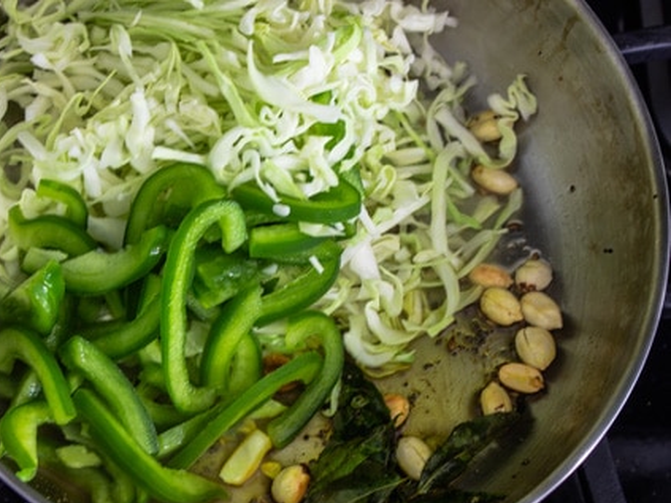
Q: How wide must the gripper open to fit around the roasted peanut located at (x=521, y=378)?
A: roughly 1.0 centimetres
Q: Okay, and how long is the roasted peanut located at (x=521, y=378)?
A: roughly 1.6 centimetres
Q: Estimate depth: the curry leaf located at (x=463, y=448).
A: roughly 49.5 centimetres
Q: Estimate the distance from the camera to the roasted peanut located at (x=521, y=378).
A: roughly 51.5 centimetres
